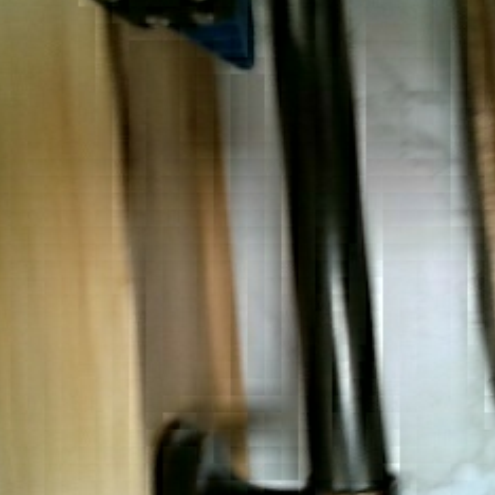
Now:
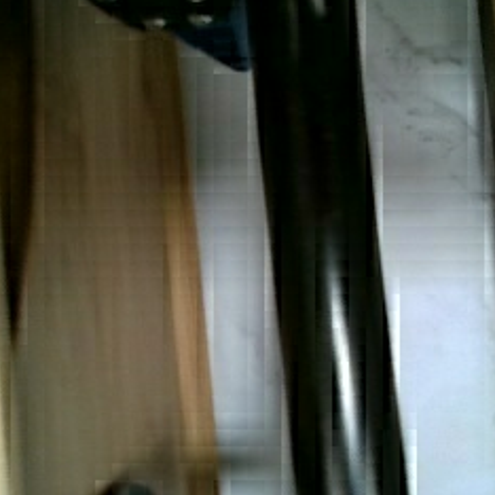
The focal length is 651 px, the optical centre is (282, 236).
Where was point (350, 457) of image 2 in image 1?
[349, 404]
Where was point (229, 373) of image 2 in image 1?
[254, 351]
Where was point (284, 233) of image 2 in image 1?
[305, 246]
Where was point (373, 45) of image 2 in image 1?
[375, 87]
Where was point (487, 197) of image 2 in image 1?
[465, 213]
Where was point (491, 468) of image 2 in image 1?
[464, 431]
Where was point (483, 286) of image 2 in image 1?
[460, 285]
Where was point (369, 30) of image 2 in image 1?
[372, 75]
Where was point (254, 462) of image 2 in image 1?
[274, 423]
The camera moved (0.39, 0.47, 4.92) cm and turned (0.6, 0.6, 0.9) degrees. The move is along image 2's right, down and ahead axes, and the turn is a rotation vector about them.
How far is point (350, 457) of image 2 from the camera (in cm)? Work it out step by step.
Match in image 1: (349, 404)
Lens distortion: small
Corrected for the turn = (349, 404) rotated by (-0.6, -0.6, -0.9) degrees = (345, 410)
Disparity in y = 410 - 457 = -47 px
Pixels from centre = 410 - 236 = 174 px
Depth = (focal length * move down - pixels from centre * move ahead) / disparity = (651 * 0.47 - 174 * 4.92) / (-47) = (305.97 - 856.08) / (-47) = -550.11 / (-47) = 11.7 cm
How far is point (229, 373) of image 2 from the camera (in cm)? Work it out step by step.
Match in image 1: (254, 351)
Lens distortion: small
Corrected for the turn = (254, 351) rotated by (-0.6, -0.6, -0.9) degrees = (249, 359)
Disparity in x = 249 - 229 = 20 px
Pixels from centre = 249 - 282 = -33 px
Depth = (focal length * move right - pixels from centre * move ahead) / disparity = (651 * 0.39 - (-33) * 4.92) / 20 = (253.89 - (-162.36)) / 20 = 416.25 / 20 = 20.8 cm
